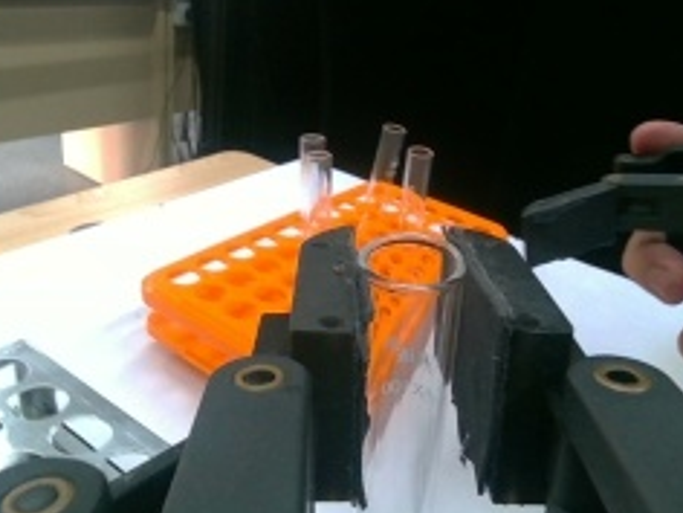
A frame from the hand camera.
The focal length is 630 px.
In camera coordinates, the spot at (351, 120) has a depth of 1419mm.
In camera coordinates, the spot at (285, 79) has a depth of 1503mm.
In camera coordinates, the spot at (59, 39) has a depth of 1577mm.
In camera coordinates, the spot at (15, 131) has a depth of 1590mm.
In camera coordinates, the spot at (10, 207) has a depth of 1955mm.
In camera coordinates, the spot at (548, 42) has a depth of 1094mm.
